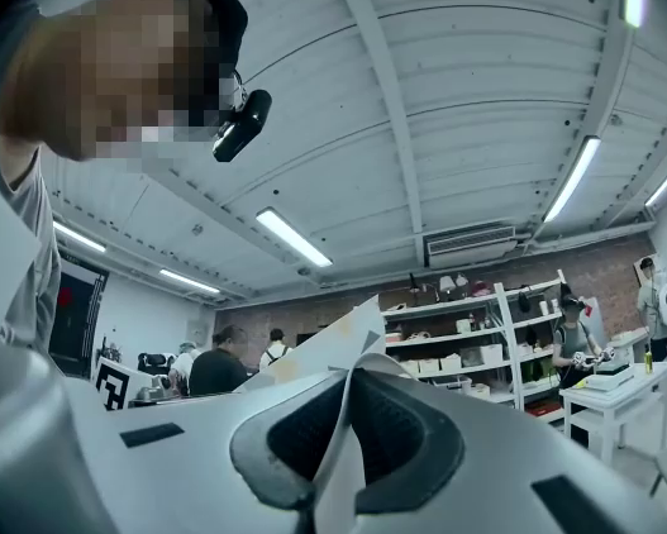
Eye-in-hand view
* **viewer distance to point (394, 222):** 2.3 m.
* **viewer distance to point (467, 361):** 1.8 m.
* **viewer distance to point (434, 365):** 2.0 m.
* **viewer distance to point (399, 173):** 1.7 m.
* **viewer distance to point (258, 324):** 4.2 m.
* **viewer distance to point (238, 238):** 2.6 m.
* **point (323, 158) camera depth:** 1.6 m.
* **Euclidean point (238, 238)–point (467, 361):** 3.4 m.
